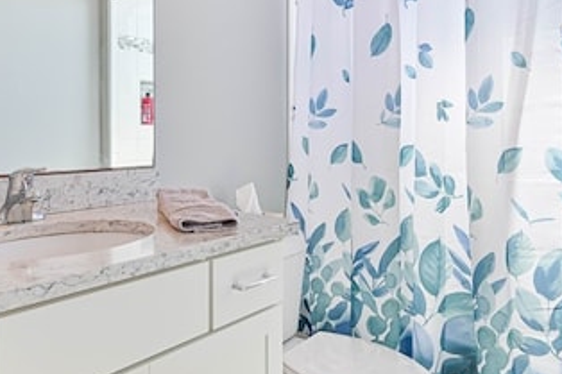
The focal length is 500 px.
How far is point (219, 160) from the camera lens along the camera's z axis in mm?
1783

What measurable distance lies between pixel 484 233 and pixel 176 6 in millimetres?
1240

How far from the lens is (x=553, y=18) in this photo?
4.98ft

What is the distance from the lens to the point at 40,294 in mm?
693

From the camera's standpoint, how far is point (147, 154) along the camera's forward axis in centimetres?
152

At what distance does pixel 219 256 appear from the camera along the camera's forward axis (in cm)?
102

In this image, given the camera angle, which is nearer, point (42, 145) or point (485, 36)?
point (42, 145)

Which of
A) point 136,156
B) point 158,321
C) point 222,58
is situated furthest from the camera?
point 222,58

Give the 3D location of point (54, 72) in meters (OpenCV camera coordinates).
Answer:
(-0.62, -0.32, 1.30)

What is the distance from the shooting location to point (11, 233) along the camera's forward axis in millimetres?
1080

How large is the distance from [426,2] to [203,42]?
2.62 ft

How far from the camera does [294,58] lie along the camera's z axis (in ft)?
6.84

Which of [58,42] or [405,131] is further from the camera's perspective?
[405,131]

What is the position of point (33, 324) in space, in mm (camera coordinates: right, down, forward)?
(-353, 193, 695)

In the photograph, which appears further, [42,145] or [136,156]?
[136,156]

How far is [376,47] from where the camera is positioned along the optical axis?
185 centimetres

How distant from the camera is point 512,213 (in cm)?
162

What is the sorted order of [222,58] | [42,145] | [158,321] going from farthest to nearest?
[222,58] > [42,145] > [158,321]

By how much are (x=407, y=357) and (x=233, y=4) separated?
1.39m

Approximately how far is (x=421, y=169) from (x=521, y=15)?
22.9 inches

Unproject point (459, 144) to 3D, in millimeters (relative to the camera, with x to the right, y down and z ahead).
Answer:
(617, -160, 1818)

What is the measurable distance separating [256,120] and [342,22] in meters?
0.51

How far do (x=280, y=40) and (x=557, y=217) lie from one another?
118 centimetres
